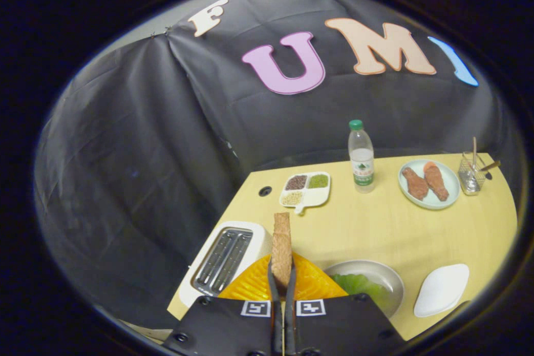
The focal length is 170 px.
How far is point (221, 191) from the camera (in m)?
0.789
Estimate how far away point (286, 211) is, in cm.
49.7
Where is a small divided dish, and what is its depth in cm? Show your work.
Location: (301, 197)
Edges: (279, 196), (329, 190)
Size in the image = sqrt((329 - 279)^2 + (196 - 190)^2) = 50 px
Actual size ≈ 15.7 cm
Distance = focal length * actual size / size in the image = 170 * 15.7 / 50 = 53.4 cm
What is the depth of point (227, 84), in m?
0.517
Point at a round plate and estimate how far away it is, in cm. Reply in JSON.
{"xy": [380, 274], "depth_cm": 23.7}
